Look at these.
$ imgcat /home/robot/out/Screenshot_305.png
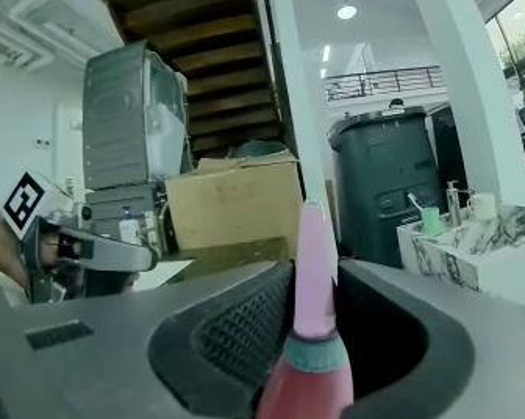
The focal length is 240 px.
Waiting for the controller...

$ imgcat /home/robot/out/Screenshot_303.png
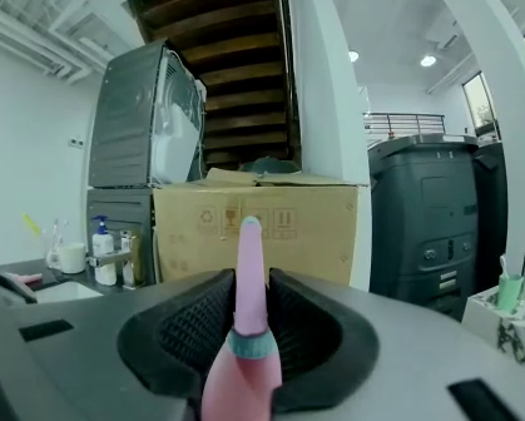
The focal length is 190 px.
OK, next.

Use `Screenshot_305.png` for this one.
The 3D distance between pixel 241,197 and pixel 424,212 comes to 67 cm.
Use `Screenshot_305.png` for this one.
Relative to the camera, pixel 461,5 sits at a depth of 59 cm.
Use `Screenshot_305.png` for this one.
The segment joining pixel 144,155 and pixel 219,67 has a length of 134 cm.
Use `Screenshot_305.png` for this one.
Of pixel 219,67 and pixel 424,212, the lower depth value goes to pixel 424,212.
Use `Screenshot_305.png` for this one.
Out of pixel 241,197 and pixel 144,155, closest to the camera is pixel 241,197.
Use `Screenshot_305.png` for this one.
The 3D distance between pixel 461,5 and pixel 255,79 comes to 187 cm.
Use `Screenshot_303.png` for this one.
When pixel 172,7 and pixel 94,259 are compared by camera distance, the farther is pixel 172,7.
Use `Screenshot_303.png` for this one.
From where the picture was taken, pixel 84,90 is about 150 cm away.
